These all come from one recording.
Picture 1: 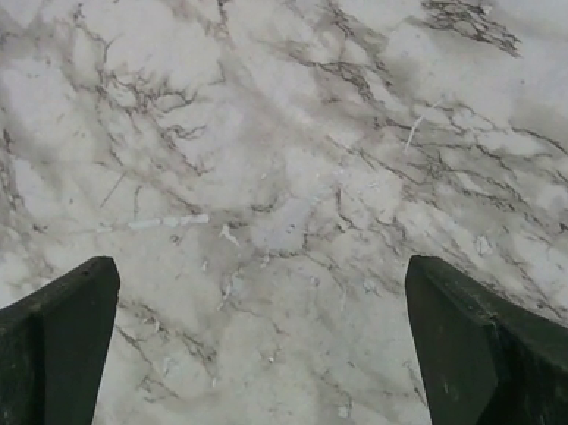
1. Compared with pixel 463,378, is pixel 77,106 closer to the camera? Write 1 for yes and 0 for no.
0
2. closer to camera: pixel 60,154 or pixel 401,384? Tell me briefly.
Closer: pixel 401,384
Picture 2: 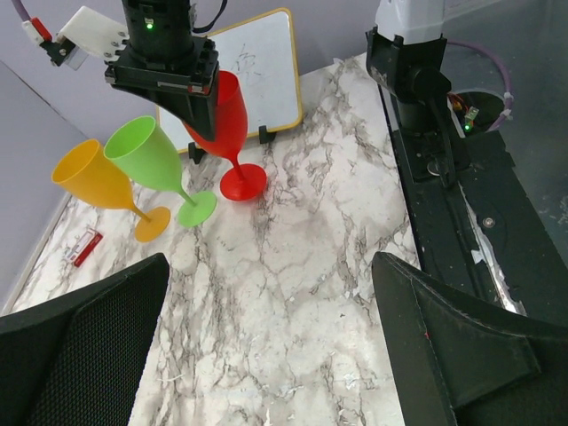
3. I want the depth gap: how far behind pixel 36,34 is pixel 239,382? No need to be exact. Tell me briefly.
Estimated 7 centimeters.
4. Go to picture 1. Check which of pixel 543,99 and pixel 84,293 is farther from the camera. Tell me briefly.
The more distant is pixel 543,99.
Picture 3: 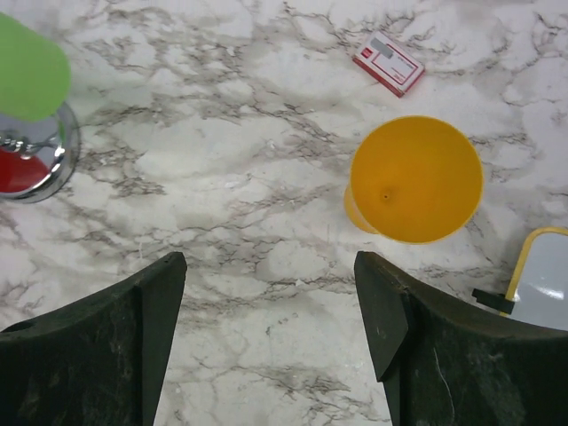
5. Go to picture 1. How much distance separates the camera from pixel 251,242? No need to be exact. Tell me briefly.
About 37 centimeters.
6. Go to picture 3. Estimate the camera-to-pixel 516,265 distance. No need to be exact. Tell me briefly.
37 centimeters from the camera.
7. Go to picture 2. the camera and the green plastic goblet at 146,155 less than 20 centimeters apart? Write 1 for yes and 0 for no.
0
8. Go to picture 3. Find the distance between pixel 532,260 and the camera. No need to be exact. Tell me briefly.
Around 33 centimeters.
